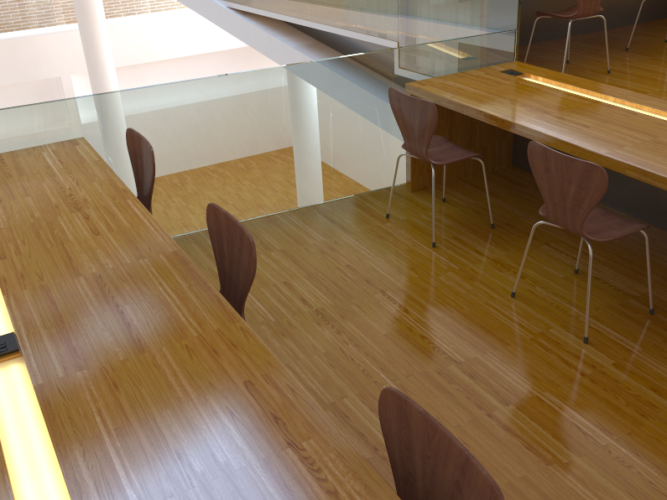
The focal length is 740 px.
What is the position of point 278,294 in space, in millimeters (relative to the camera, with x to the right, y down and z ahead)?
(-240, 192, 3233)

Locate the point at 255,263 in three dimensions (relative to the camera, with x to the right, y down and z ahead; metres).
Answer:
(-0.22, 0.04, 2.13)

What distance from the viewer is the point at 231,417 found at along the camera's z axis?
5.18 feet

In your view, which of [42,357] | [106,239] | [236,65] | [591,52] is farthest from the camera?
[236,65]

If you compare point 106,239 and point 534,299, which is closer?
point 106,239

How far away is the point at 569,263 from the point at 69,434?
7.96 ft

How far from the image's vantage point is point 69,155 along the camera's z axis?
3.16 meters

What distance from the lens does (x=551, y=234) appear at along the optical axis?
11.8 ft

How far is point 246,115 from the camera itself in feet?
12.1

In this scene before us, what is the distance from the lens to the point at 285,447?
1485 mm

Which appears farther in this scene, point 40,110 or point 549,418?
point 40,110

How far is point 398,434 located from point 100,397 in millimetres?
675

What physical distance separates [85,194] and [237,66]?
13262 millimetres

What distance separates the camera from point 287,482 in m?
1.40

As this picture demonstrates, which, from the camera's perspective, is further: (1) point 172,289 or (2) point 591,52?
(2) point 591,52

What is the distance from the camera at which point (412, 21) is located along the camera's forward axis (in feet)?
16.1

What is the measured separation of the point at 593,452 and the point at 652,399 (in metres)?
0.36

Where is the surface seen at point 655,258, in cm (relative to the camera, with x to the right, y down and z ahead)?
(145, 4, 333)

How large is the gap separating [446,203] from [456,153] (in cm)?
45

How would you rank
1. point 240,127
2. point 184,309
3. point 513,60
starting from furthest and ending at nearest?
point 513,60
point 240,127
point 184,309

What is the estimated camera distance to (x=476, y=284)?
3210mm

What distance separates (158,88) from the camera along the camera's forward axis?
11.4 feet

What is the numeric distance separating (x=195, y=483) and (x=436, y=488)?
461 mm
